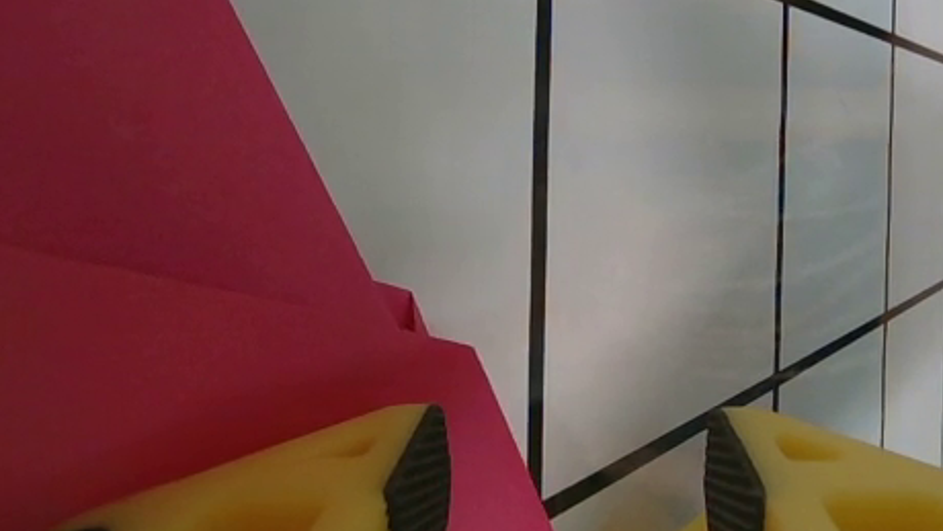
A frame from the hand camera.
What lateral offset separates the red paper at column 103, row 121 from the gripper's fingertips? Roughly is fine. 4 centimeters to the left.
What distance is the red paper at column 103, row 121 from the camera at? Roughly is fine. ~7 centimeters.
